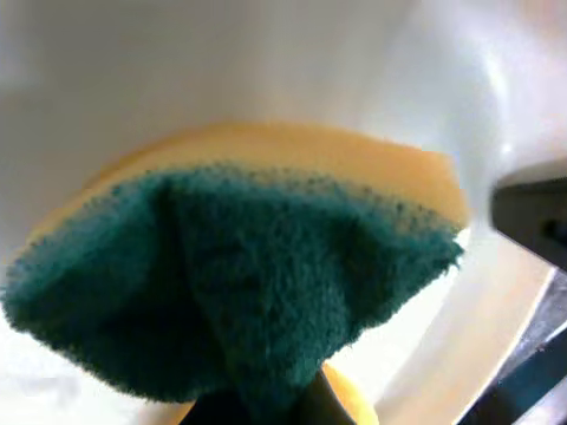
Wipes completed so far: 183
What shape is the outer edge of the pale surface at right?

Curved, like an arc

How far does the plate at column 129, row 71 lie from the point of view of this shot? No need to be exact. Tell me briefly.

Depth: 7 centimetres.

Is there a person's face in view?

No, no face can be seen.

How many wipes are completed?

183 wipes

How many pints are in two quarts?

Four pints

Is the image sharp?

No, much of the picture is soft and blurry.

